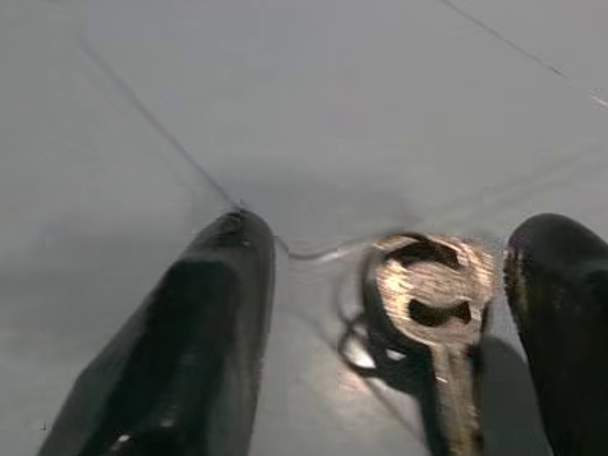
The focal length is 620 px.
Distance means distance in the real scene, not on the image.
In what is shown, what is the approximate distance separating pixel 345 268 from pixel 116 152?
59 millimetres

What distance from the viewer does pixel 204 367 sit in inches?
2.57

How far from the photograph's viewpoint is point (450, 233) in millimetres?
132

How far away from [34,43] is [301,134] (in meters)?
0.078

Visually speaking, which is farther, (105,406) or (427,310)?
(427,310)

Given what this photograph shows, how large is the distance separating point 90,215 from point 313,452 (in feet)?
0.216

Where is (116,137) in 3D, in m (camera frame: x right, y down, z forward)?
(-0.043, -0.021, 0.145)

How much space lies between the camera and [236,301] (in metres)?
0.076

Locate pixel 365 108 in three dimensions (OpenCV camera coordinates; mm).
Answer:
(16, -31, 161)

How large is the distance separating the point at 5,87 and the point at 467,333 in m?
0.124

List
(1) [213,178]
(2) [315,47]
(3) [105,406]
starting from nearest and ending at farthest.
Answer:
(3) [105,406], (1) [213,178], (2) [315,47]

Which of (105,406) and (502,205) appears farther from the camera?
(502,205)

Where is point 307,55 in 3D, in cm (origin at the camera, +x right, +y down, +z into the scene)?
(0.1, -5.0, 17.7)

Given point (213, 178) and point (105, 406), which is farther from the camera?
point (213, 178)

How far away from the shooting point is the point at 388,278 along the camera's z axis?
0.365ft

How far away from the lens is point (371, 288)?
11.2 cm

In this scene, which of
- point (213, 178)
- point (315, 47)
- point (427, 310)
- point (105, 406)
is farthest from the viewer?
point (315, 47)

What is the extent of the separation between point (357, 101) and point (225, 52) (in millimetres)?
41

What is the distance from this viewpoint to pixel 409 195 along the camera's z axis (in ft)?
0.458

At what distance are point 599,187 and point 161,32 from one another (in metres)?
0.126

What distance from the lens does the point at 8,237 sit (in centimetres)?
12.2

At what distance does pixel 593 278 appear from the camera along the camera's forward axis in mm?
74

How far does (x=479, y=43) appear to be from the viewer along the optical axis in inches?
7.54
